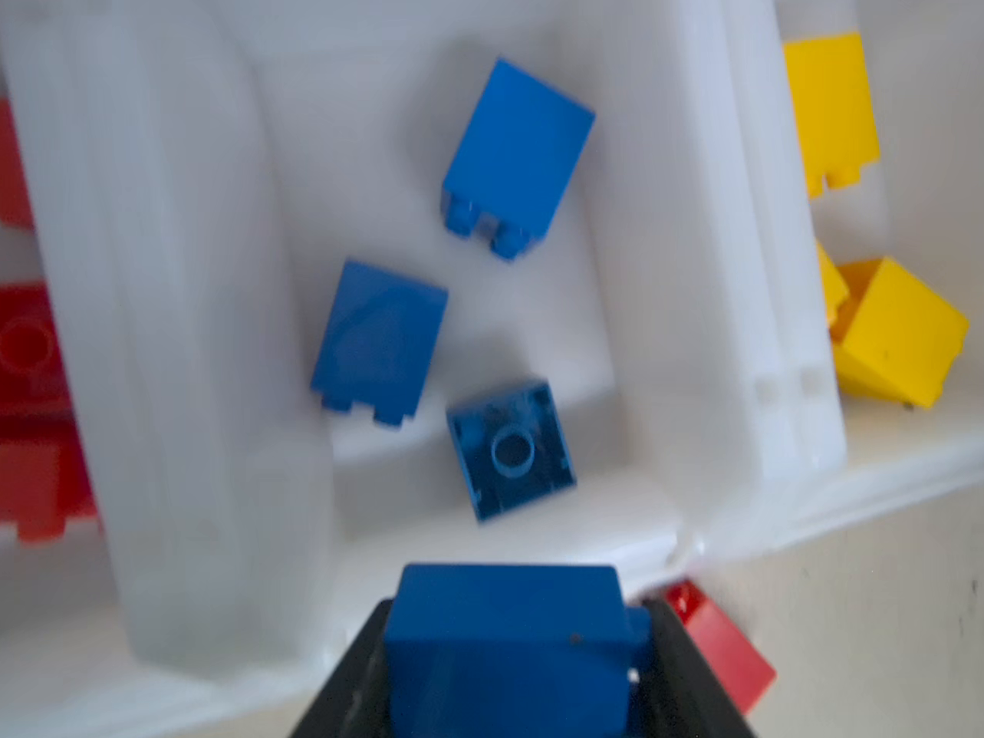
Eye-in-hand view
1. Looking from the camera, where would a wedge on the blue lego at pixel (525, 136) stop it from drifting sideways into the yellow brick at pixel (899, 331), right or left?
right
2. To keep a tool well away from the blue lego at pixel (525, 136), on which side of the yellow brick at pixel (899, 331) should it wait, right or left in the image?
right
